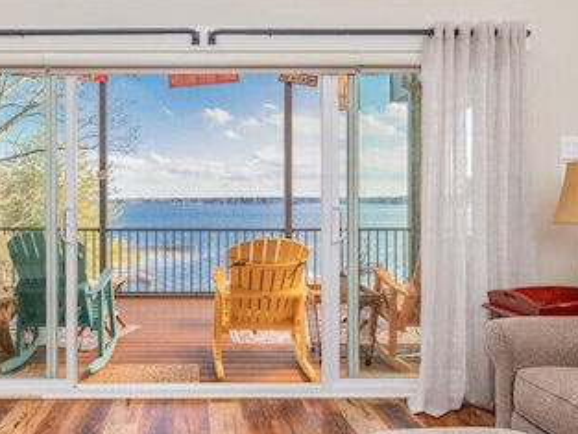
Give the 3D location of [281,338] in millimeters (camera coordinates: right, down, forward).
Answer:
(-94, 1091, 5008)

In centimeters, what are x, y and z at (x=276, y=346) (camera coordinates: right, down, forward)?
(-14, 110, 475)

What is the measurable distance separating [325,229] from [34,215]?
1.75 meters

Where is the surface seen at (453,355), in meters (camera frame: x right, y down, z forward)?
(0.88, 0.76, 3.24)

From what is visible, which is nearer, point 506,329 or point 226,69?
point 506,329

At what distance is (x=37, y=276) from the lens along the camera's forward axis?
312cm

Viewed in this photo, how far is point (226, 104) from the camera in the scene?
7.97 m

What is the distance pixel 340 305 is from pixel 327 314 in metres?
0.10

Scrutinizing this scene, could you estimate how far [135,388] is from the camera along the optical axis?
3.19m

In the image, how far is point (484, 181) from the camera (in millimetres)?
3218

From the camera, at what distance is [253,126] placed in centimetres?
797

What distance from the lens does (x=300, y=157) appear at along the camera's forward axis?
7464mm

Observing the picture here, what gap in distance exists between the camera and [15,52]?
2.89 meters

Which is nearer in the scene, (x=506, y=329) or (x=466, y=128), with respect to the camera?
(x=506, y=329)

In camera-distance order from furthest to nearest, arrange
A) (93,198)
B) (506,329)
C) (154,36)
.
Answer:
(93,198)
(154,36)
(506,329)

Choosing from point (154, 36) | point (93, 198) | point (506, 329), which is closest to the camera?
point (506, 329)

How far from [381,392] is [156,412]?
1.34m

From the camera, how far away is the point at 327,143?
337cm

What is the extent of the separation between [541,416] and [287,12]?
2.37m

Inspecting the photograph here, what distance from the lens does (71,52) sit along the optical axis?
116 inches

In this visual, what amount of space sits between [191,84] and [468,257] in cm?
524

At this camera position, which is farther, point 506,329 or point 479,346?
point 479,346

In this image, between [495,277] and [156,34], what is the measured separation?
92.1 inches
